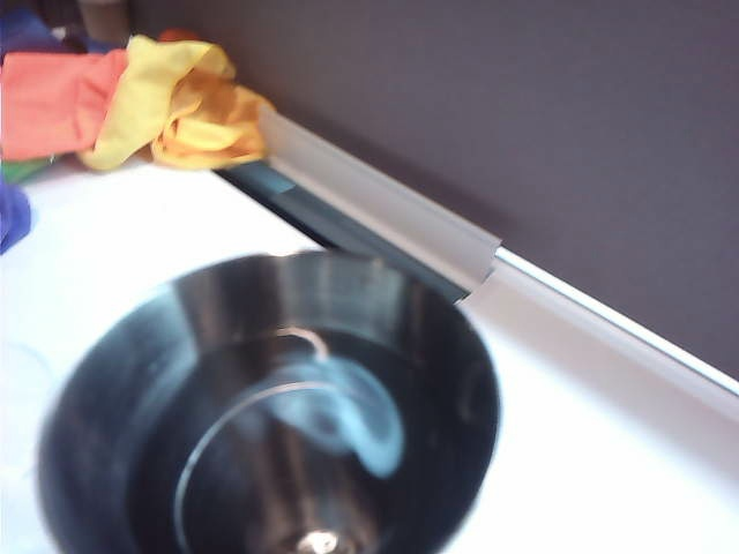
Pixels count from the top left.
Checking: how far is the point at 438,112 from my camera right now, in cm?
About 53 centimeters.
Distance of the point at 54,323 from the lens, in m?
About 0.45 meters.
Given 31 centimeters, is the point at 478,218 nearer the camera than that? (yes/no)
No.
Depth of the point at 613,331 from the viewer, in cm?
About 52 centimeters.
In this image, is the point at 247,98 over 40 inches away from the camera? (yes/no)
No.
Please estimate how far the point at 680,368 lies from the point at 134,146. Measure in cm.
About 63 centimeters.
